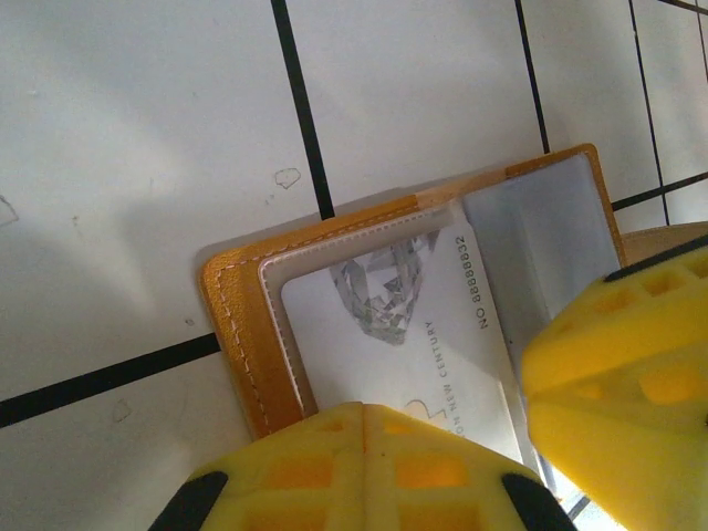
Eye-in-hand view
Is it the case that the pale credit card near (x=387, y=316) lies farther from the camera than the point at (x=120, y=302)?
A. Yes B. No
A. Yes
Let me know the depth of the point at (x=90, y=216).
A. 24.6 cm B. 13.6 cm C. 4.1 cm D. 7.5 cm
D. 7.5 cm
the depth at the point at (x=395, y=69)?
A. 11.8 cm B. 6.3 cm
A. 11.8 cm
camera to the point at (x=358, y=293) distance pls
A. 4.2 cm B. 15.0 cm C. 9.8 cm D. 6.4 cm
C. 9.8 cm
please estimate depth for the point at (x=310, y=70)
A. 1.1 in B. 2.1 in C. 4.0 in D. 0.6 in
C. 4.0 in
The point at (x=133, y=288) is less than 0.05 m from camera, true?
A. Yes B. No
B. No
